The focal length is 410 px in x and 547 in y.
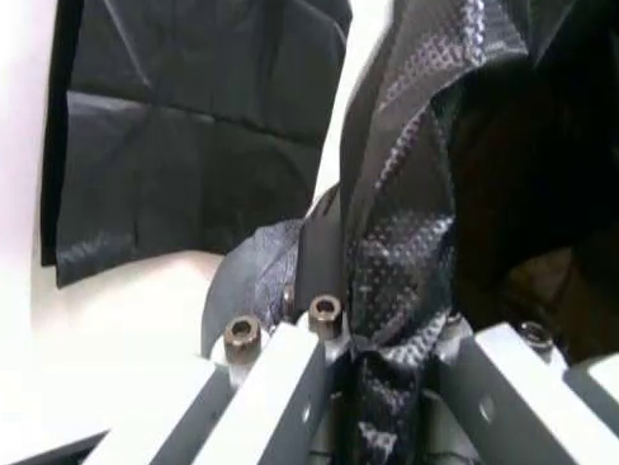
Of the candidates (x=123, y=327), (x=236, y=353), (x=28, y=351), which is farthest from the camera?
(x=123, y=327)

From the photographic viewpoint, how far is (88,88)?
311mm

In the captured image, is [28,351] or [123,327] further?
[123,327]

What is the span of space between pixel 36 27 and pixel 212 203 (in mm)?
196

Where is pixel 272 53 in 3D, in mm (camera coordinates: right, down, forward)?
(-40, -145, 443)

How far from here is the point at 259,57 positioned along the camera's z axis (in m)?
0.435

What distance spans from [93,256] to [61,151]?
0.074 m

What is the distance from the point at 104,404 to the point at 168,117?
0.793 feet

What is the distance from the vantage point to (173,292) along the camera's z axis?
47.2cm

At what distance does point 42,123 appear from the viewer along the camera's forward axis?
331 millimetres

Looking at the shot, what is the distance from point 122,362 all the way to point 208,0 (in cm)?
29.4

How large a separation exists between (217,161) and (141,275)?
0.119m

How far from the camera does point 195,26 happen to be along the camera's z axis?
376 mm

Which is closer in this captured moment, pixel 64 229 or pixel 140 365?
pixel 64 229

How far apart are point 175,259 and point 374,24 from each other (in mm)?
390

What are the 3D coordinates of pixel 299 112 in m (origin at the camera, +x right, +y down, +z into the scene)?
(-0.011, -0.106, 0.485)

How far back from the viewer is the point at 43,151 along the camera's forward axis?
1.051 ft

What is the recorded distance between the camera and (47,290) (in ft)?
1.219

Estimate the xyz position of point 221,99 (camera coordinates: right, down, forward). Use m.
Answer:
(-0.089, -0.101, 0.418)

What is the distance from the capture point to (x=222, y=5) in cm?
39.2

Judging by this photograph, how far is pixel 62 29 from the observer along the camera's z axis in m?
0.301

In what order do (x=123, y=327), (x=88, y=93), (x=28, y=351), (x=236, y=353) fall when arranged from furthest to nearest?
(x=123, y=327), (x=28, y=351), (x=88, y=93), (x=236, y=353)

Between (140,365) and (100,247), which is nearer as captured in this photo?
(100,247)
